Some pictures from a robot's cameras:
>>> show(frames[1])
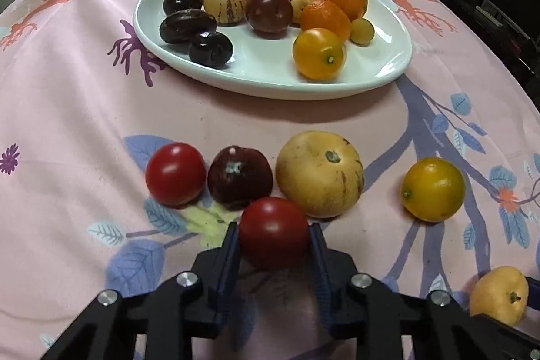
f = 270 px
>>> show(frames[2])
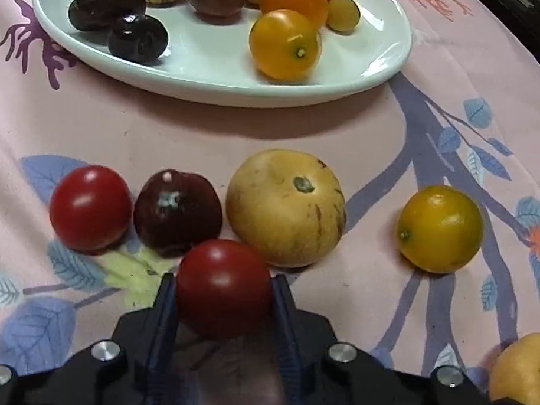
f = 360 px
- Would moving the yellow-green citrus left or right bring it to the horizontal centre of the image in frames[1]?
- left
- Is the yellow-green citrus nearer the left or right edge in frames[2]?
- right
